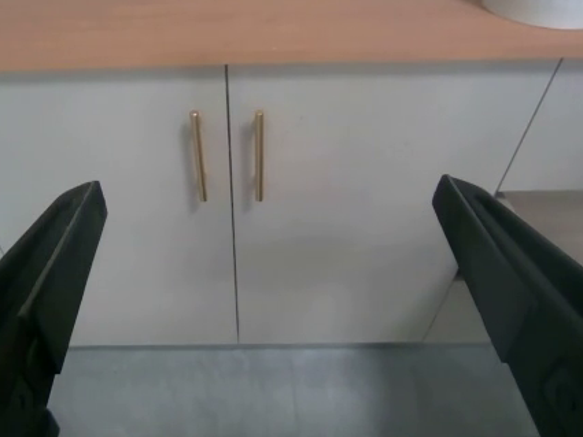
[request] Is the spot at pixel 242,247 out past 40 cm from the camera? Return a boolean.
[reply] true
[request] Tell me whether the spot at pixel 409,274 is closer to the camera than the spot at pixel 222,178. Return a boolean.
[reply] false
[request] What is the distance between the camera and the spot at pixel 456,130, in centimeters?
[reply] around 64.0 cm
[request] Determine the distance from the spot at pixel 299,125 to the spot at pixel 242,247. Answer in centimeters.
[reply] around 26.4 cm
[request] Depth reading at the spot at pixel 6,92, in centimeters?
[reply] around 52.3 cm
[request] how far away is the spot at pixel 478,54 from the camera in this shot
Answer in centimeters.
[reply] around 56.6 cm
